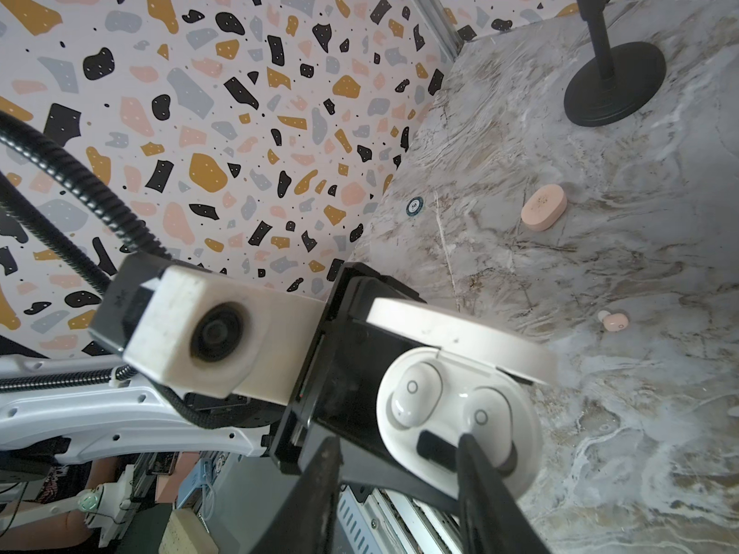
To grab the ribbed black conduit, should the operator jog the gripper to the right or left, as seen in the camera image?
Left.
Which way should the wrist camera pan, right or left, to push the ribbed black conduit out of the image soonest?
Right.
